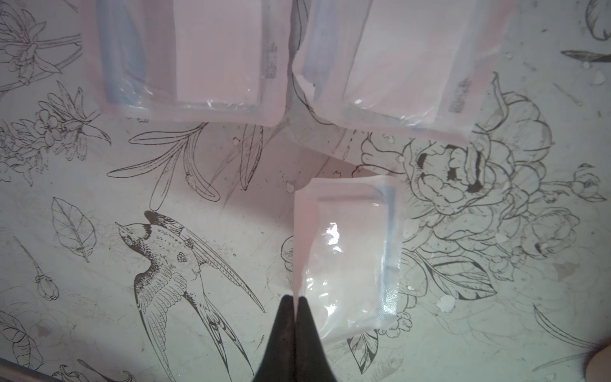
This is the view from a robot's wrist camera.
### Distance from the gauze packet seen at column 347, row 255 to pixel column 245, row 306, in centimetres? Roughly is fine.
8

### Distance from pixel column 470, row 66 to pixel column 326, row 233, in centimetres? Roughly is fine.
12

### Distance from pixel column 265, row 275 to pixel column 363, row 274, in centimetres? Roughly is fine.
7

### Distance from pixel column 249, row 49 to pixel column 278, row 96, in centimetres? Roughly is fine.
3

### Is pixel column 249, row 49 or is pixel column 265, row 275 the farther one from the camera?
pixel column 265, row 275

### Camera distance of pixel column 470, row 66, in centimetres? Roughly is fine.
12

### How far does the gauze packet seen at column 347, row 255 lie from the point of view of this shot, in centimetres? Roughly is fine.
14

